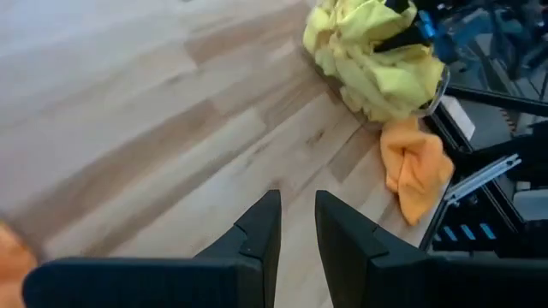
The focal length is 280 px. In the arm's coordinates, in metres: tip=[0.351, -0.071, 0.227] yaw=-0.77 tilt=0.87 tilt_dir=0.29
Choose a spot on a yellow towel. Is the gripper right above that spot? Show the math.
Yellow towel: at (390, 78)
Where the gripper would land: (177, 245)
Gap right in the image ≈ 0.256 m
Gap up in the image ≈ 0.240 m
Image right, in the arm's axes = (cos(yaw), sin(yaw)) = (cos(-0.77), sin(-0.77)) = (0.718, -0.696)
Image up, in the arm's axes = (-sin(yaw), cos(yaw)) = (0.696, 0.718)
Move = gap right * image right + gap up * image up = 0.256 * (0.718, -0.696) + 0.240 * (0.696, 0.718) = (0.351, -0.006) m
Goal = tip + move = (0.351, -0.071) + (0.351, -0.006) = (0.702, -0.077) m
Length of the move = sqrt(0.351^2 + (-0.006)^2) = 0.351 m
Lined up (within 0.02 m)? 0.351 >= 0.02, so no
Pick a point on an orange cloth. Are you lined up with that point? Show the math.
Orange cloth: at (417, 163)
Where the gripper would land: (177, 245)
Gap right in the image ≈ 0.369 m
Gap up in the image ≈ 0.141 m
Image right, in the arm's axes = (cos(yaw), sin(yaw)) = (cos(-0.77), sin(-0.77)) = (0.718, -0.696)
Image up, in the arm's axes = (-sin(yaw), cos(yaw)) = (0.696, 0.718)
Move = gap right * image right + gap up * image up = 0.369 * (0.718, -0.696) + 0.141 * (0.696, 0.718) = (0.363, -0.156) m
Goal = tip + move = (0.351, -0.071) + (0.363, -0.156) = (0.714, -0.227) m
Length of the move = sqrt(0.363^2 + (-0.156)^2) = 0.395 m
Lined up (within 0.02 m)? 0.395 >= 0.02, so no
